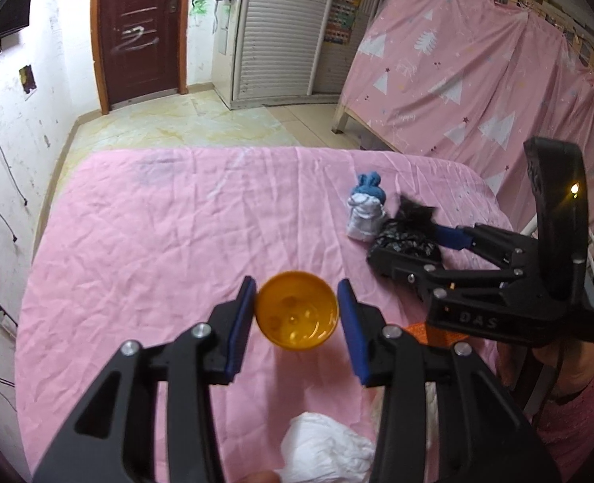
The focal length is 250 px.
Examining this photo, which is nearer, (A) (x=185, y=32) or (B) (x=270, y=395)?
(B) (x=270, y=395)

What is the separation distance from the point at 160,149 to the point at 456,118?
140.8cm

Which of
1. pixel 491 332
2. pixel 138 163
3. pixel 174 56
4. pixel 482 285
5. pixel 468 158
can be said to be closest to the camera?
pixel 491 332

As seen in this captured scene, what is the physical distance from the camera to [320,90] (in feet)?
6.82

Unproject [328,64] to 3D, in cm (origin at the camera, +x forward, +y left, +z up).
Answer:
(184.4, -30.1, 165.1)

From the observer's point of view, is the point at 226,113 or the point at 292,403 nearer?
the point at 292,403

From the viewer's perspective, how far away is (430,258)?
0.16 m

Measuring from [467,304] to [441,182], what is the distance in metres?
0.25

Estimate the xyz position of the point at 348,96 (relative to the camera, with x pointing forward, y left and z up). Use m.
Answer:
(1.526, -0.380, 1.049)

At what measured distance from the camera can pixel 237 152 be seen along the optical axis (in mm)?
234

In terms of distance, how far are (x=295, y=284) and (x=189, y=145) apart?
1.62 metres

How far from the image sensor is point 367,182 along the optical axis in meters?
0.20

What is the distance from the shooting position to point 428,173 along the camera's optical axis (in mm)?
289

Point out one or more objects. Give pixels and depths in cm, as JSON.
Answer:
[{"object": "small orange cup", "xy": [297, 310], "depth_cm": 12.1}, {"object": "creased pink sheet", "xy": [165, 255], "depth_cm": 15.7}, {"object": "pink patterned curtain", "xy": [471, 76], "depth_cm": 82.8}]

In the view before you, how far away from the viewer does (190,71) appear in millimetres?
1771

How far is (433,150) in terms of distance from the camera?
117.7cm

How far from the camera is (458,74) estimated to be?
0.88 m

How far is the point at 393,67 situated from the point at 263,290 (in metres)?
1.64
